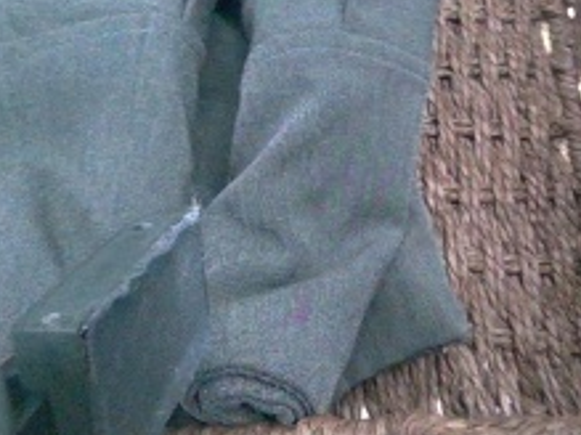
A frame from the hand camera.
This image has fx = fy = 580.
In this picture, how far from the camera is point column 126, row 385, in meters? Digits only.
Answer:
0.074
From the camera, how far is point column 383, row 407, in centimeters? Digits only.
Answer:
19.8
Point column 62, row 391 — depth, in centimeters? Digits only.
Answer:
6.9
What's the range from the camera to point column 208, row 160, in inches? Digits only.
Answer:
8.7
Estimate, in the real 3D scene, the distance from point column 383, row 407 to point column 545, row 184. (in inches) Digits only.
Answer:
4.4
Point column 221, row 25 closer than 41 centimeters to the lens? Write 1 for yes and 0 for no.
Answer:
1
